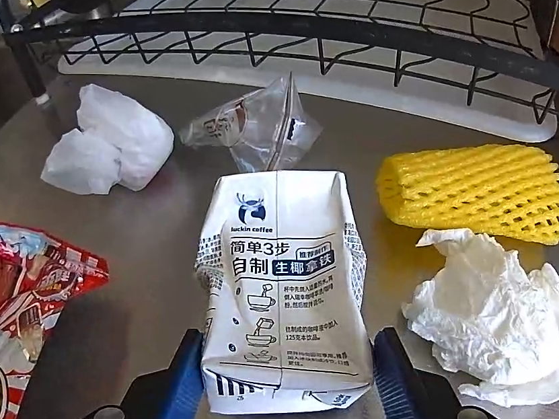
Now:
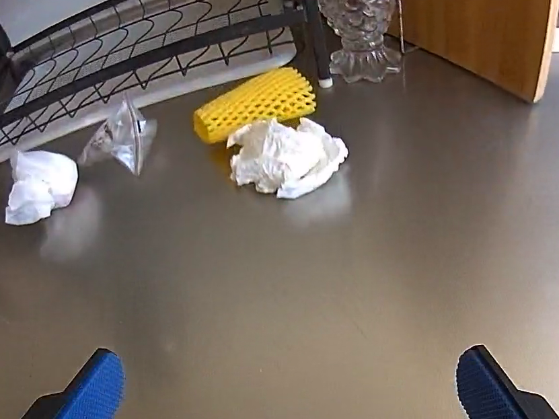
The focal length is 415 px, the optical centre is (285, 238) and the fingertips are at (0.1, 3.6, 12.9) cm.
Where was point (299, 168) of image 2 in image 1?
[519, 375]
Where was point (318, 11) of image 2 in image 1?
out of view
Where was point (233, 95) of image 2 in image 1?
[461, 164]
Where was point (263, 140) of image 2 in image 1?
[489, 289]
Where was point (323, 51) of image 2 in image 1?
out of view
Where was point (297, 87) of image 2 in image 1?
[555, 199]
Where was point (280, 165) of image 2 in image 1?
[497, 358]
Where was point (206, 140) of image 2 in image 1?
[389, 212]
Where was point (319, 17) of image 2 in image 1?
out of view
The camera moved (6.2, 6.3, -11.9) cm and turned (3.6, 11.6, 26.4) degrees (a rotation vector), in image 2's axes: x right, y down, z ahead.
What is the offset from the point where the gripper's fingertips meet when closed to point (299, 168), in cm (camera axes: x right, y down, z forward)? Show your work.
Match in image 1: (519, 375)
Lens distortion: too large to triangulate
Estimated depth ≈ 25.4 cm
Right of the camera = (x - centre x) * depth / focal length = (299 - 285) * 25.4 / 415 = 0.9 cm
Down from the camera = (y - centre y) * depth / focal length = (168 - 238) * 25.4 / 415 = -4.3 cm
From the fingertips = (right, down, depth) - fingertips = (0.9, -4.3, 25.4) - (0.1, 3.6, 12.9) = (0.8, -7.9, 12.5) cm
Between the fingers? no
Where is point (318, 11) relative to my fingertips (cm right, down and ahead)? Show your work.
Match in image 1: out of view, so can't triangulate
Estimated depth ≈ 28.0 cm
Right of the camera ≈ 2.5 cm
Down from the camera ≈ -17.3 cm
From the fingertips = (right, down, depth) - fingertips = (2.5, -17.3, 28.0) - (0.1, 3.6, 12.9) = (2.4, -20.9, 15.1) cm
Between the fingers? no
